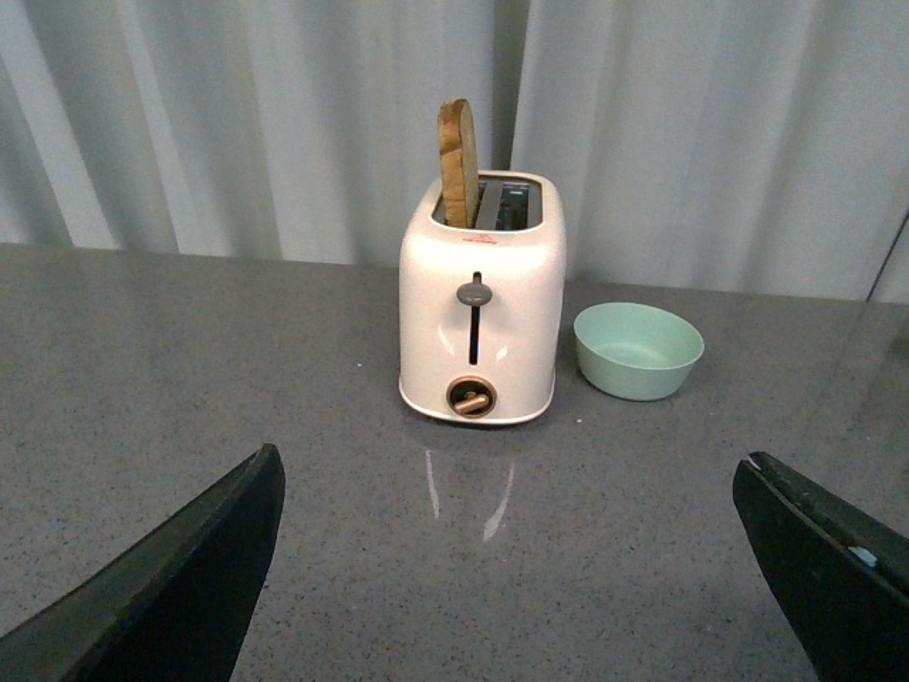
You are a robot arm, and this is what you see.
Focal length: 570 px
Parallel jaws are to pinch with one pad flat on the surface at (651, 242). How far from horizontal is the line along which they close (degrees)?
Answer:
7
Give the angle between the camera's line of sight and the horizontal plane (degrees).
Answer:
30
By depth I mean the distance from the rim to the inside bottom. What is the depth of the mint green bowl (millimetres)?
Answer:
42
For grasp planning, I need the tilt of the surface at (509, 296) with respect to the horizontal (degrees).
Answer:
86
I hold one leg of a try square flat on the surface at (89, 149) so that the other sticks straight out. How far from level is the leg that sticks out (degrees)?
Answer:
4
